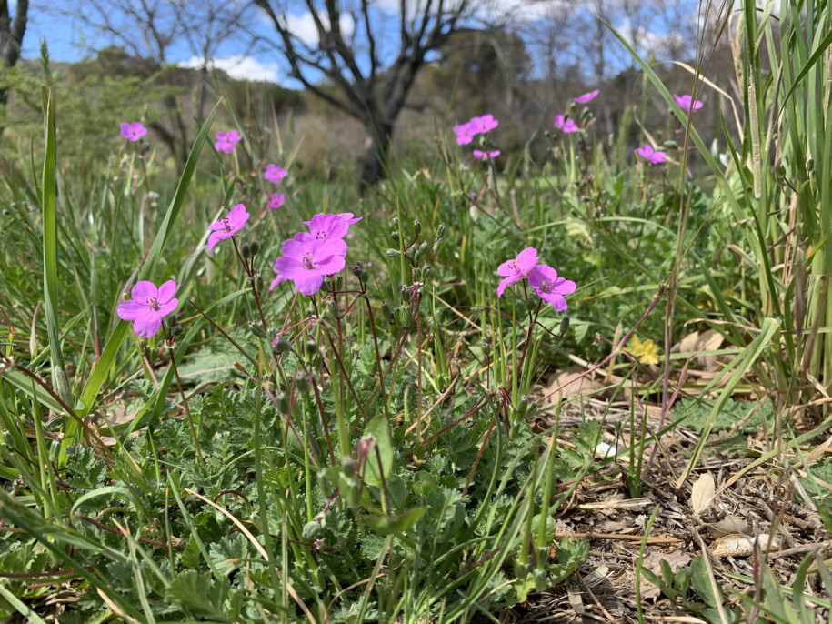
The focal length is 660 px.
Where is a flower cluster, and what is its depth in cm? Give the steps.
Position in the image: (315, 252)
Opposite edges: (273, 287), (349, 212)
Span in the image = √((349 - 273)² + (287 - 212)²) = 107 px
Actual span ≈ 5.0 cm
Distance from the camera = focal length · actual span / span in the image = 660 · 5.0 / 107 = 30.8 cm
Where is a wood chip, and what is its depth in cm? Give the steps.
Position in the image: (741, 545)
Opposite edges: (710, 548), (779, 541)
Span in the image = √((779 - 710)² + (548 - 541)²) = 69 px
Actual span ≈ 3.8 cm
Distance from the camera = focal length · actual span / span in the image = 660 · 3.8 / 69 = 36.3 cm
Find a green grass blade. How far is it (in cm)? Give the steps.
Position in the image: (146, 271)
Opposite edges: (84, 416), (217, 102)
Span in the image = √((217 - 84)² + (416 - 102)²) = 341 px
Actual span ≈ 20.0 cm
Distance from the camera = focal length · actual span / span in the image = 660 · 20.0 / 341 = 38.7 cm
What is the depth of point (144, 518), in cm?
34.6
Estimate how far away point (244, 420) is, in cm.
38.4
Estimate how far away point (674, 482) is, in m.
0.409
